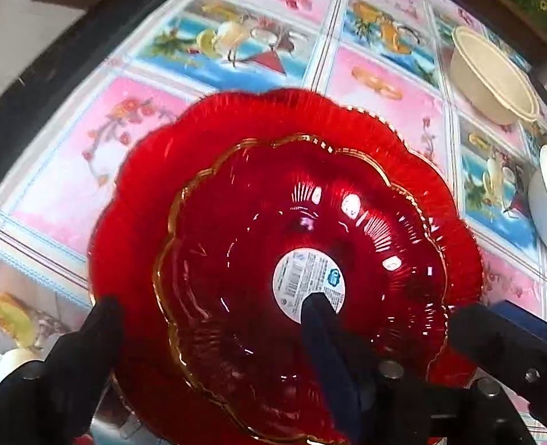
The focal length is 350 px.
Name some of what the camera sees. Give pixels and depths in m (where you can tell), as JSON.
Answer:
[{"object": "larger red scalloped plate", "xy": [160, 152], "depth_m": 0.153}, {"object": "beige bowl", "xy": [495, 80]}]

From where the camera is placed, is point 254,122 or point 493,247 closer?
point 254,122

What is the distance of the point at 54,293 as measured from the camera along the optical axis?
0.148 metres

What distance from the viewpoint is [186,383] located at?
0.123 meters

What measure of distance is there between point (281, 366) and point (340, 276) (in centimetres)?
6.5

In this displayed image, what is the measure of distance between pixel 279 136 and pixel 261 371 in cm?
12.0

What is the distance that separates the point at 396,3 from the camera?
0.425 meters

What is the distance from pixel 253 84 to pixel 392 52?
7.57 inches

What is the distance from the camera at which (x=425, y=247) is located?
0.200 meters

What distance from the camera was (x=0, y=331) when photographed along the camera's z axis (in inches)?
5.05

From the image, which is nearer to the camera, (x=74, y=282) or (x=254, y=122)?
(x=74, y=282)

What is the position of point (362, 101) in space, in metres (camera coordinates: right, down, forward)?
(0.079, -0.101, 0.284)

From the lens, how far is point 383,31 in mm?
362

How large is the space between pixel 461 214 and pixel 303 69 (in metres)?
0.178

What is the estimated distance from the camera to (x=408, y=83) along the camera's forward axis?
323mm

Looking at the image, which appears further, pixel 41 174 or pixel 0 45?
pixel 0 45

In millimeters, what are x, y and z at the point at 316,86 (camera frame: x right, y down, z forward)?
(38, -109, 274)

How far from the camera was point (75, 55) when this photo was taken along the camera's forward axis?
0.706 feet
